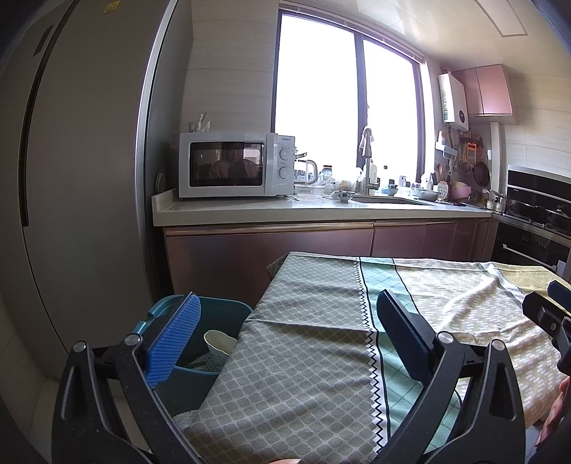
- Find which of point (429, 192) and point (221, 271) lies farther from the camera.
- point (429, 192)
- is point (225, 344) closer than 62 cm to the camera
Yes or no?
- yes
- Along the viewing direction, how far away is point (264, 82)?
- 103.1 cm
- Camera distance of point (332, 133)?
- 136.1 cm
